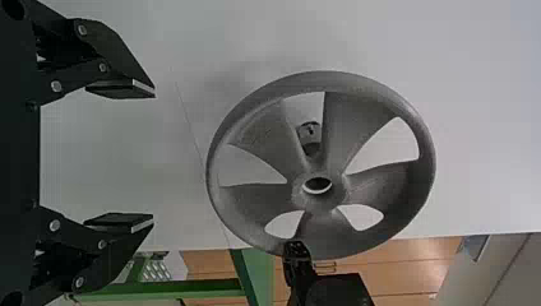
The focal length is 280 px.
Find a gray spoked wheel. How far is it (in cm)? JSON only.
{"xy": [389, 188], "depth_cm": 37.8}
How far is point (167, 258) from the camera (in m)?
1.397
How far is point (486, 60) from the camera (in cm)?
38.6
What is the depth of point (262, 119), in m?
0.326
